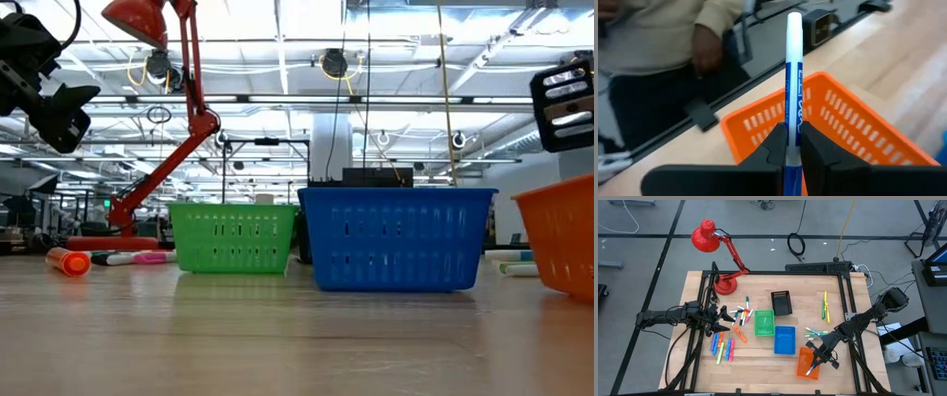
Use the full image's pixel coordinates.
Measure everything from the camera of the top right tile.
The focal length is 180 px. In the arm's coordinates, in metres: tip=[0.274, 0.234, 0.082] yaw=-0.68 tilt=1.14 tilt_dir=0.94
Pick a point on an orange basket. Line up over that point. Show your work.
Orange basket: at (854, 130)
Going straight down, the gripper lands at: (790, 129)
Offset right in the image ≈ 0.061 m
Offset up in the image ≈ 0.033 m
Image right, in the arm's axes = (cos(yaw), sin(yaw)) = (cos(-0.68), sin(-0.68)) = (0.778, -0.629)
Image up, in the arm's axes = (-sin(yaw), cos(yaw)) = (0.629, 0.778)
Move = offset right * image right + offset up * image up = 0.061 * (0.778, -0.629) + 0.033 * (0.629, 0.778) = (0.068, -0.013) m
Target = tip + move = (0.274, 0.234) + (0.068, -0.013) = (0.342, 0.221) m
Length of the move = sqrt(0.068^2 + (-0.013)^2) = 0.069 m
Lined up before the move (within 0.02 m)? 0.069 >= 0.02, so no
